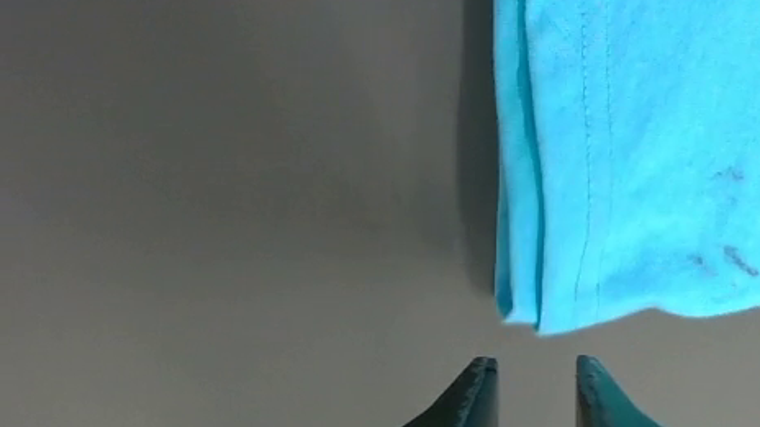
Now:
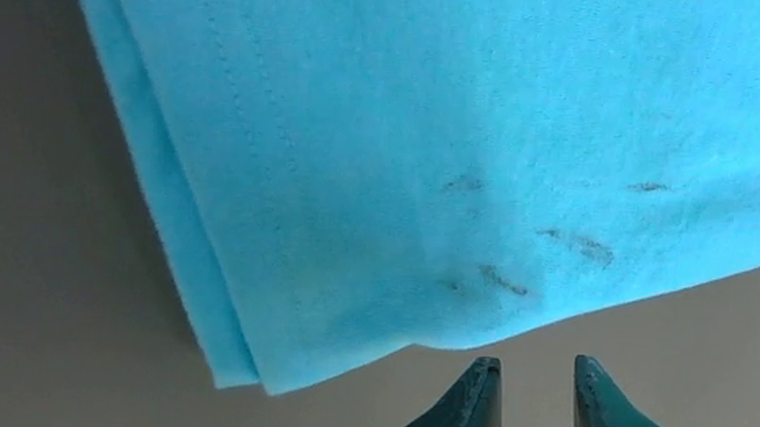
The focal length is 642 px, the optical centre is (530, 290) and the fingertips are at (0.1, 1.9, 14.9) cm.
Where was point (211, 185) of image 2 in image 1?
[553, 160]
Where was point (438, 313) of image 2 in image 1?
[682, 283]
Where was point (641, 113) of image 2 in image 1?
out of view
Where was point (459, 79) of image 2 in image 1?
[747, 86]
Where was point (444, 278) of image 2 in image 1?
[694, 254]
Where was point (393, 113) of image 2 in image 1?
[691, 110]
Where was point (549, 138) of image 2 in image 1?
out of view
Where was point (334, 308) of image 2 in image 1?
[606, 268]
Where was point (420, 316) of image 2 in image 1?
[668, 284]
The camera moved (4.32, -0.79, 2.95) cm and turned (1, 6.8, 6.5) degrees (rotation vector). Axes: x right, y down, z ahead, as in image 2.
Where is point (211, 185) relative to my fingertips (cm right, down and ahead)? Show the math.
In image 1: (553, 160)
Lens distortion: small
With the camera's turn undone = (553, 160) rotated by (-1, -6.8, -6.5) degrees = (463, 174)
Shift in x = 463 - 211 = 252 px
Pixels from centre = 463 - 530 = -67 px
Depth = (focal length · move right - pixels from centre · move ahead) / shift = (642 · 4.32 - (-67) · 2.95) / 252 = (2773.44 - (-197.65)) / 252 = 2971.09 / 252 = 11.8 cm
Right of the camera = (x - centre x) · depth / focal length = (211 - 530) · 11.8 / 642 = -5.9 cm
Down from the camera = (y - centre y) · depth / focal length = (185 - 290) · 11.8 / 642 = -1.9 cm
Offset = (right, down, depth) - fingertips = (-5.9, -1.9, 11.8) - (0.1, 1.9, 14.9) = (-6.0, -3.8, -3.1) cm
Would closing now pinch that exact spot? no
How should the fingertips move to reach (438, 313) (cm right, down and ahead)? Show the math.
In image 1: (682, 283)
Lens distortion: small
With the camera's turn undone = (682, 283) rotated by (-1, -6.8, -6.5) degrees = (602, 282)
Shift in x = 602 - 438 = 164 px
Pixels from centre = 602 - 530 = 72 px
Depth = (focal length · move right - pixels from centre · move ahead) / shift = (642 · 4.32 - 72 · 2.95) / 164 = (2773.44 - 212.4) / 164 = 2561.04 / 164 = 15.6 cm
Right of the camera = (x - centre x) · depth / focal length = (438 - 530) · 15.6 / 642 = -2.2 cm
Down from the camera = (y - centre y) · depth / focal length = (313 - 290) · 15.6 / 642 = 0.6 cm
Offset = (right, down, depth) - fingertips = (-2.2, 0.6, 15.6) - (0.1, 1.9, 14.9) = (-2.3, -1.3, 0.7) cm
Would closing now pinch that exact spot? maybe
